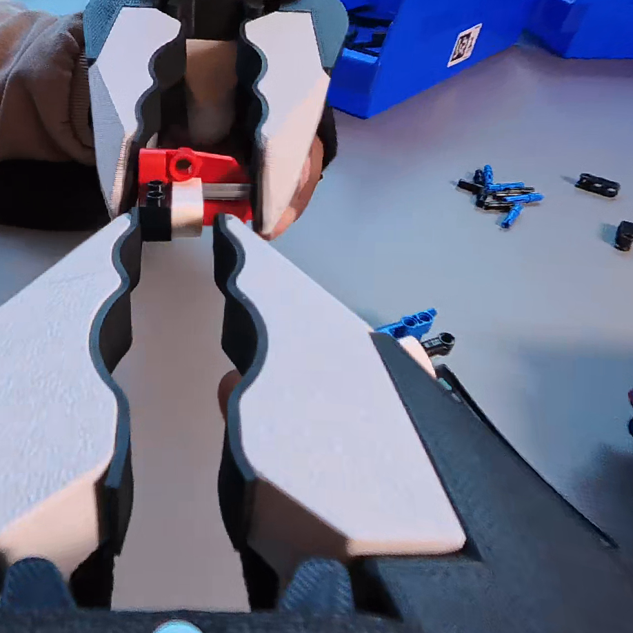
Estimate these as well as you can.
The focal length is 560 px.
- depth difference (point (429, 295) farther than point (163, 66)): 12.8 centimeters
- point (372, 32) camera range: 60.7 centimeters
- measured depth of point (630, 65): 59.2 centimeters
- nearer to lens (point (33, 333) / point (236, 224)): point (33, 333)
- viewer distance to point (141, 61): 17.1 centimeters
